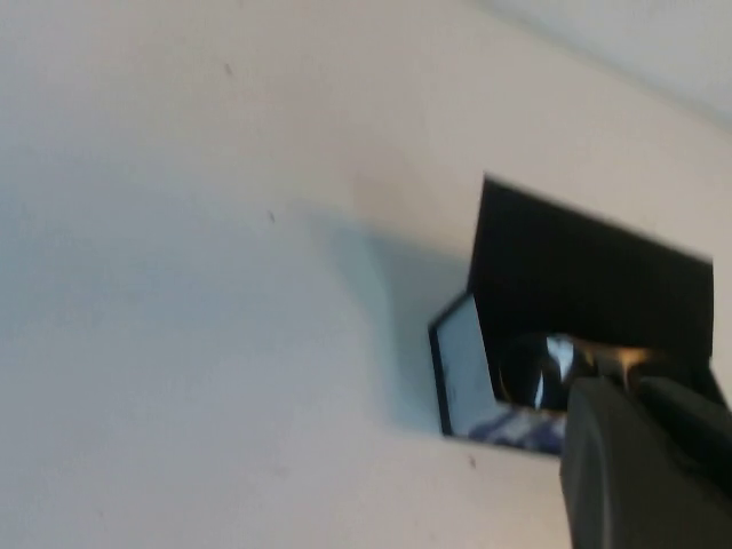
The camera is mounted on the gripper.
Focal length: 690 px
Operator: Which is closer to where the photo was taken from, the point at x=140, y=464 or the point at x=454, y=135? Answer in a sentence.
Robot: In the comparison between the point at x=140, y=464 and the point at x=454, y=135, the closer to the camera is the point at x=140, y=464.
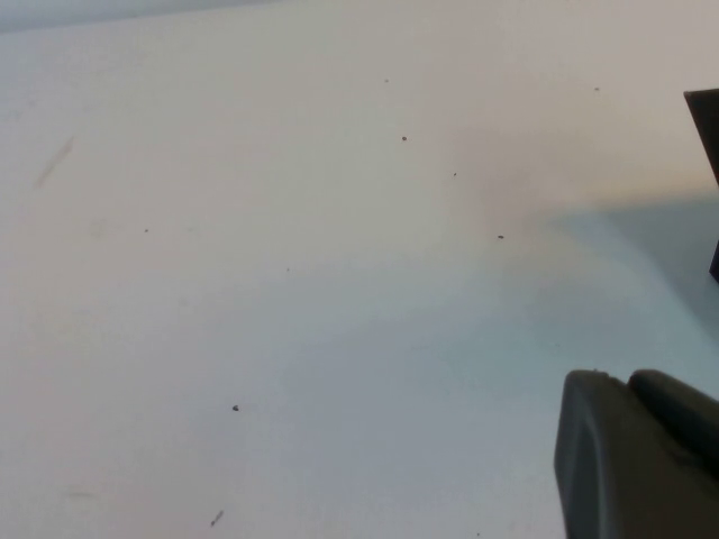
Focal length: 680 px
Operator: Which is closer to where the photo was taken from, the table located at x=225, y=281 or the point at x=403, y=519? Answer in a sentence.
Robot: In the comparison between the table located at x=225, y=281 and the point at x=403, y=519, the closer to the camera is the point at x=403, y=519.
